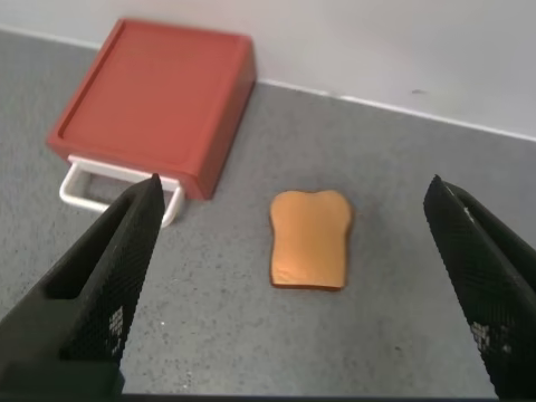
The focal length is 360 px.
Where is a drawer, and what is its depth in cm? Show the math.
Location: (158, 101)
Opposite edges: (78, 90), (230, 147)
Size in the image = sqrt((230 - 78)^2 + (147 - 90)^2) = 162 px
Actual size: about 20.4 cm
Depth = focal length * actual size / size in the image = 360 * 20.4 / 162 = 45.3 cm
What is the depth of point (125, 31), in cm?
49.7
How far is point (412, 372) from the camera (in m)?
0.371
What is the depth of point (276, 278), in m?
0.399
